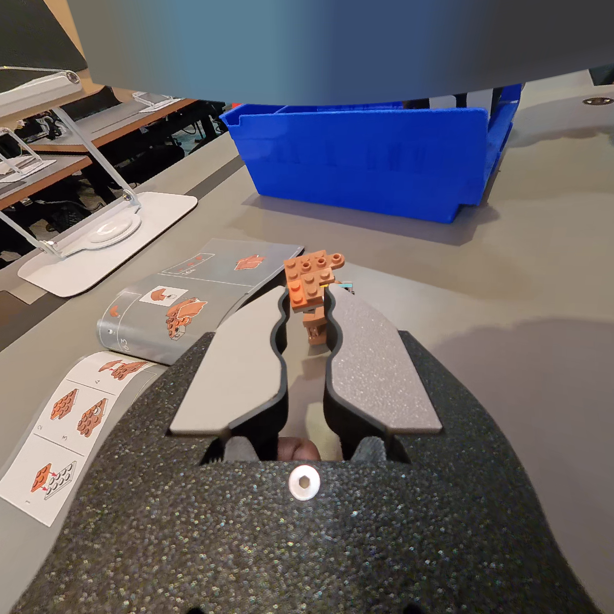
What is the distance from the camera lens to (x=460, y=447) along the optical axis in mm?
59

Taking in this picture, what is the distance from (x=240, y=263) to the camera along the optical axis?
267mm

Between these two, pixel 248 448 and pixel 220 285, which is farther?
pixel 220 285

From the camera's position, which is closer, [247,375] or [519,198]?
[247,375]

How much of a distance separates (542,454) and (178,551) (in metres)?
0.176

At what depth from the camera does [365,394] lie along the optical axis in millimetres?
71

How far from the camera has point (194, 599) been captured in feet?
0.122

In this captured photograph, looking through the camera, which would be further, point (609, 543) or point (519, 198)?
point (519, 198)

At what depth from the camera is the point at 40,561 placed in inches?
5.48

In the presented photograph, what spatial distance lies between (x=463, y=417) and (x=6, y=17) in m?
0.554

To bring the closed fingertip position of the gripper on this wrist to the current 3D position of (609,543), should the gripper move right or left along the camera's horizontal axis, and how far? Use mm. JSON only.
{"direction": "right", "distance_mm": 132}

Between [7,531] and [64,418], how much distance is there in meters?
0.061

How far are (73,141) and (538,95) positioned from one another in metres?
1.853

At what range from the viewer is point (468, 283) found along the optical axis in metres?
0.214

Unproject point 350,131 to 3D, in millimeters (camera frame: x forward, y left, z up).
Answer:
(239, -41, 163)

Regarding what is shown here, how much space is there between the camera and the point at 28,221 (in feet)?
4.109

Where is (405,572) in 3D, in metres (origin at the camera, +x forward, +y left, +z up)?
(0.039, -0.015, -0.041)

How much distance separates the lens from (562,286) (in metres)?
0.197

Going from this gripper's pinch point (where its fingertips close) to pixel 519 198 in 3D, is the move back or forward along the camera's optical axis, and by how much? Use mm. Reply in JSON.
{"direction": "forward", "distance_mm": 129}

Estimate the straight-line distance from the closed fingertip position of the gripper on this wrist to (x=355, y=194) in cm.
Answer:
19.9

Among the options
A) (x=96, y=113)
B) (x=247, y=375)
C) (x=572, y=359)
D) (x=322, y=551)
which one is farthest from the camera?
(x=96, y=113)

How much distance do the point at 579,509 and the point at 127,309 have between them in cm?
30.3

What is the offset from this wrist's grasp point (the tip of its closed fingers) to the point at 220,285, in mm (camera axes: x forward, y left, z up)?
(77, 74, 9)

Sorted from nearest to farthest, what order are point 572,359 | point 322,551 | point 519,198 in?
point 322,551
point 572,359
point 519,198

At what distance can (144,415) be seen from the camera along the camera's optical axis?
0.219 feet

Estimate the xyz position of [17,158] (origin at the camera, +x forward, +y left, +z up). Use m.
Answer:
(1.383, 1.555, 0.799)

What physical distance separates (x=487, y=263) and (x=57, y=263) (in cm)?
51.1
